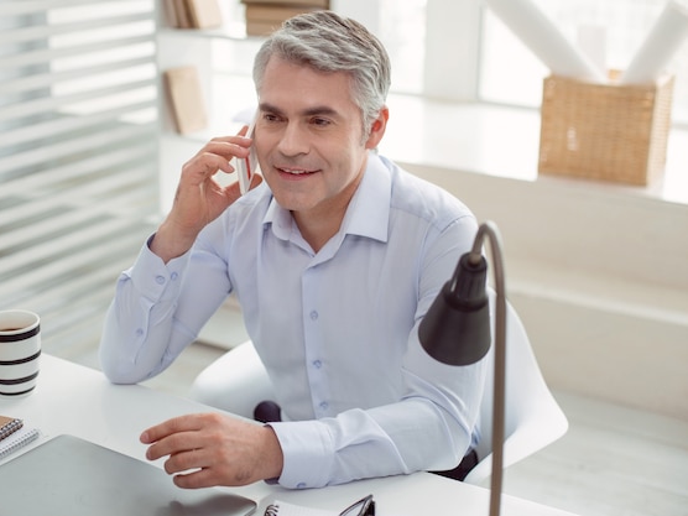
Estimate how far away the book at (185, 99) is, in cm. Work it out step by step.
Endpoints: (178, 66), (192, 132)
Physical span ≈ 23.2 cm
Span in the image = √((192 − 178)² + (132 − 66)²) = 67 px
Focal length ≈ 1050 px
Depth = focal length × physical span ÷ span in the image = 1050 × 23.2 ÷ 67 = 363.6 cm
